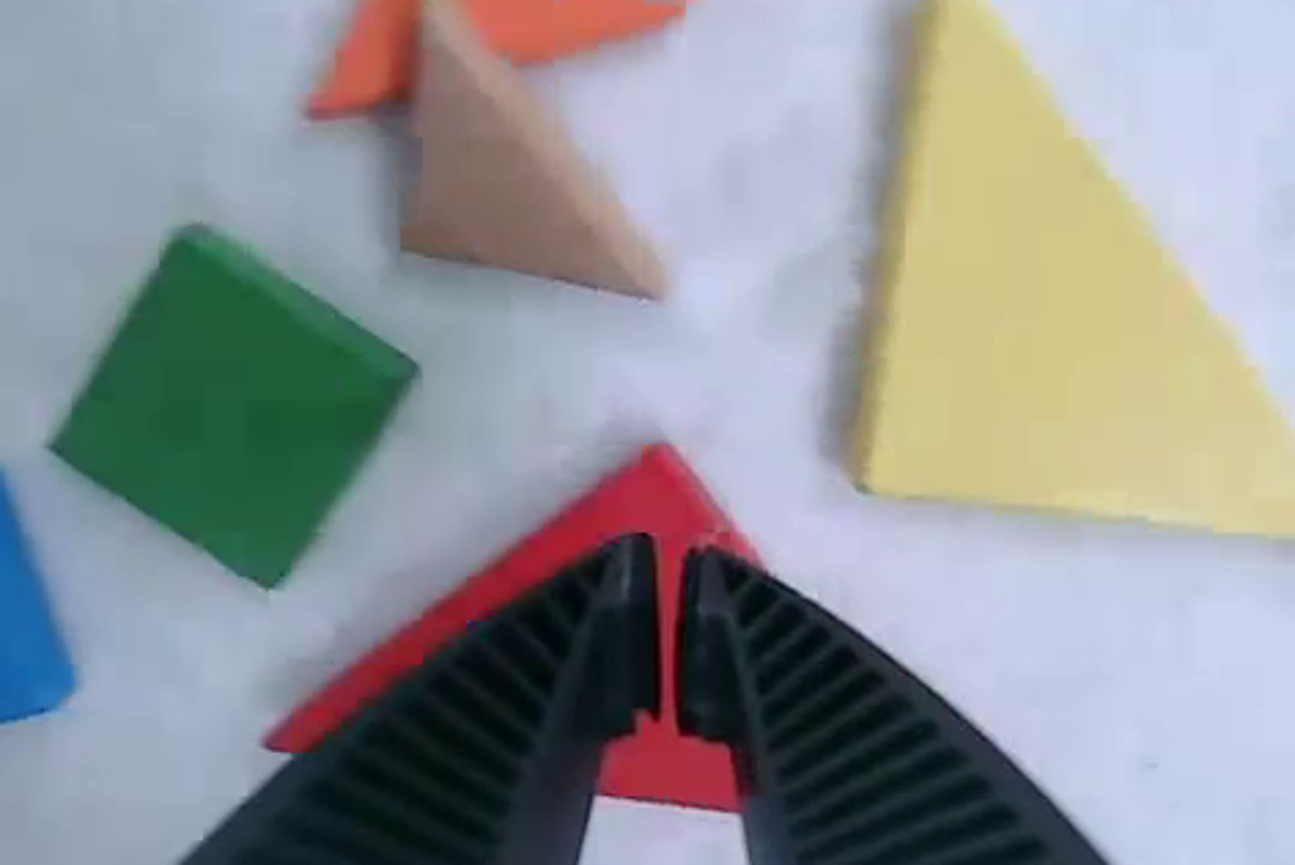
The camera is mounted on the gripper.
Operator: Does the green square near <234, 405> have a width larger than 3in? Reply YES or NO.
Robot: NO
Operator: Please determine how far apart the tan triangle near <508, 166> and the yellow triangle near <1043, 330> are. In inches, please.
Robot: 2.7in
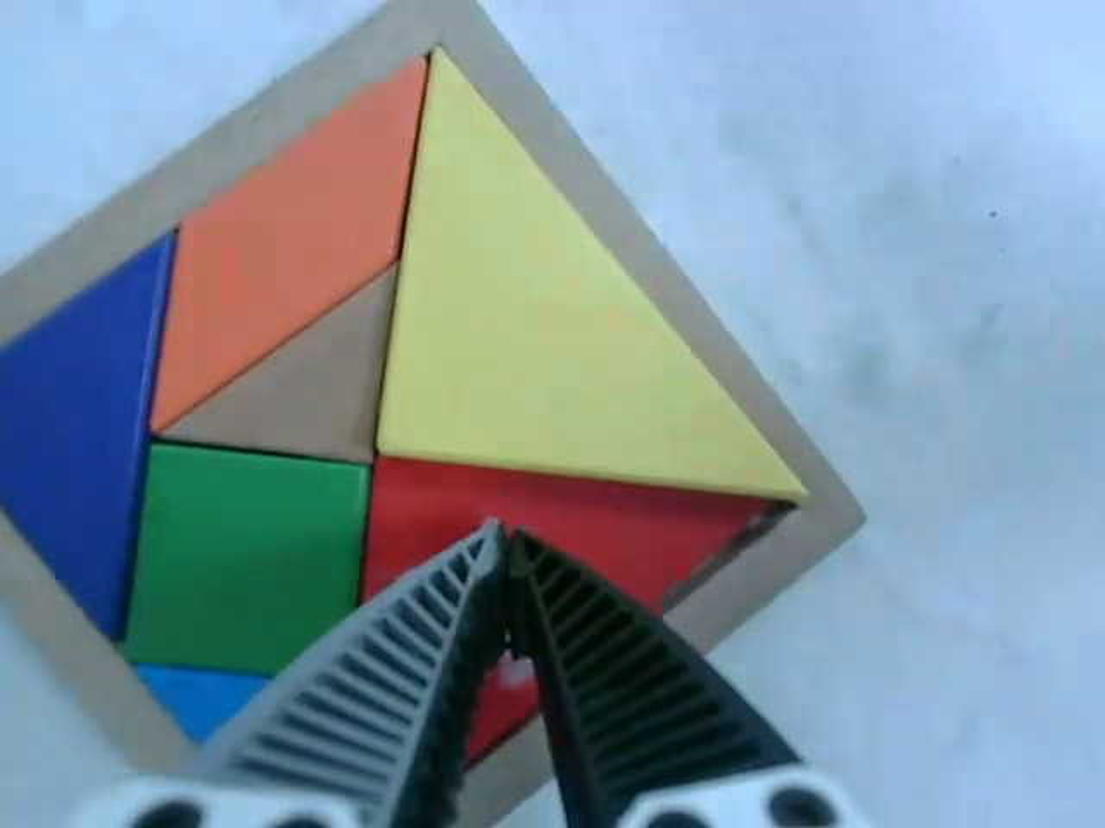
Operator: Please determine how far apart the orange parallelogram near <285, 242> and the red triangle near <596, 525> are. In inches, please.
Robot: 2.7in
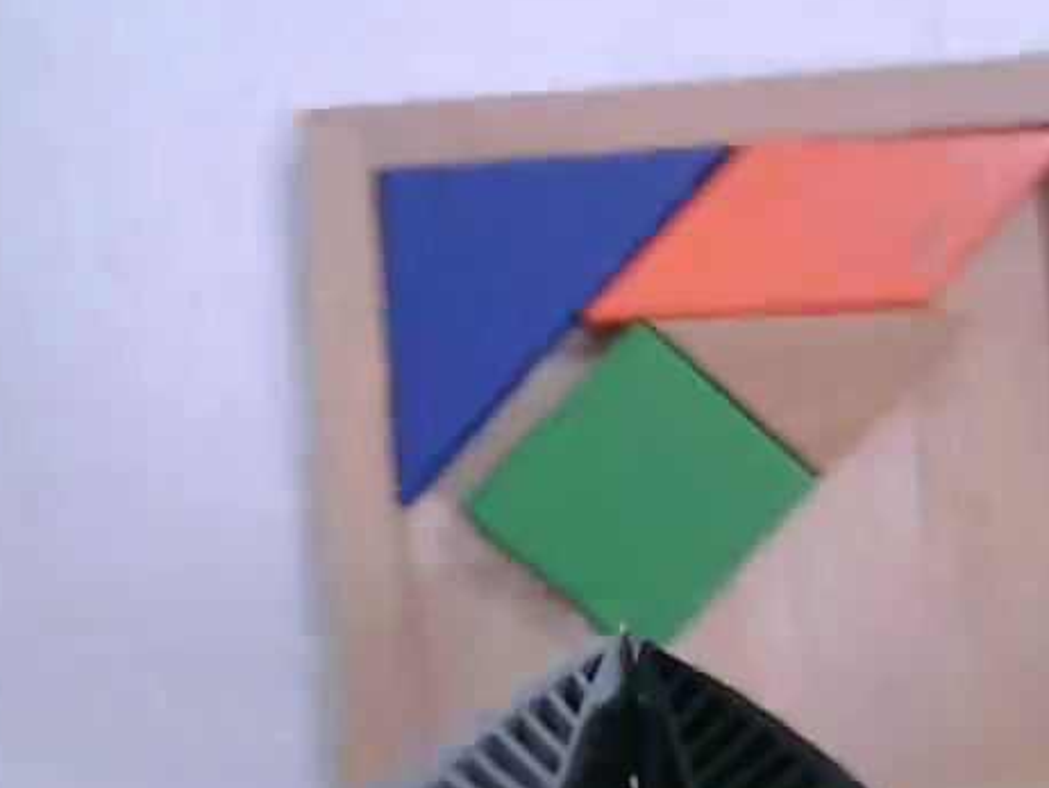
Operator: Please determine how far apart the brown triangle near <818, 364> and the large blue triangle near <500, 264> are. In inches, please.
Robot: 1.7in
